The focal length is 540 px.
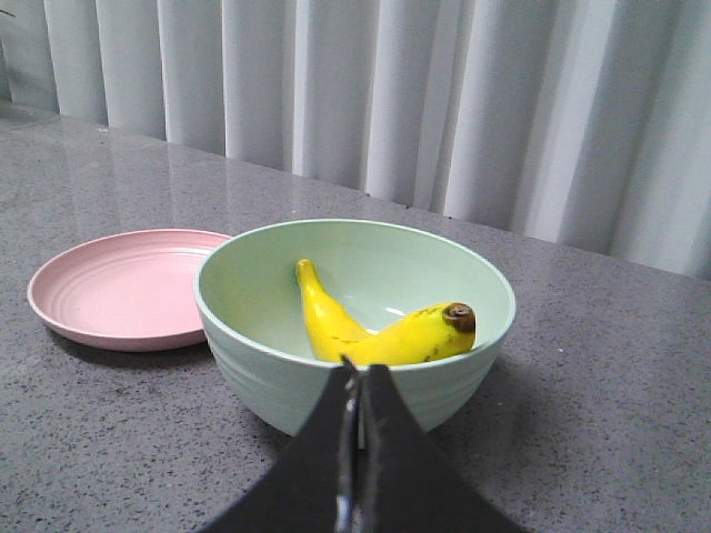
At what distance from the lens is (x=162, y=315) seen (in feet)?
1.48

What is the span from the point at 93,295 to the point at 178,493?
9.42 inches

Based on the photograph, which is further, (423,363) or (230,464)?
(230,464)

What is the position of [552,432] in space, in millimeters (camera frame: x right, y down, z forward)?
(130, 120, 370)

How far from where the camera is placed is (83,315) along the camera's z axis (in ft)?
1.46

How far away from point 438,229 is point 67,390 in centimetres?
46.2

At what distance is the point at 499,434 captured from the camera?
36.4cm

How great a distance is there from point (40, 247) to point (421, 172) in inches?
18.27

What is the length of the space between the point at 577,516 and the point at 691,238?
43.3 cm

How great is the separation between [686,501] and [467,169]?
0.47 m

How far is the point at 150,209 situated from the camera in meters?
0.68

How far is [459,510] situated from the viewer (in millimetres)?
66

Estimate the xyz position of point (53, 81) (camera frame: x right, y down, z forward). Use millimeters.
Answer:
(-575, -326, 1032)

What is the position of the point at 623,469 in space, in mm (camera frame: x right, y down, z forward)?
(166, 135, 345)

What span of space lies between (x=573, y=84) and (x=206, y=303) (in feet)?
1.65

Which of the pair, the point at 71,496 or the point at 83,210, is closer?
the point at 71,496

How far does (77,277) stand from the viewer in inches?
19.57

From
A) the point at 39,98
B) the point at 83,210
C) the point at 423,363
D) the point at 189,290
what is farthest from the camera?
the point at 39,98

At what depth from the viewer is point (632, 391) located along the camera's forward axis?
16.48 inches

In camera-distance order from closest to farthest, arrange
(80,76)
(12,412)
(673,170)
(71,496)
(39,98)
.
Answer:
(71,496), (12,412), (673,170), (80,76), (39,98)

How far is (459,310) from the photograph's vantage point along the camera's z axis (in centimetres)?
27.2

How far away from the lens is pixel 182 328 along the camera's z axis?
435 mm

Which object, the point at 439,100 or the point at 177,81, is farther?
the point at 177,81
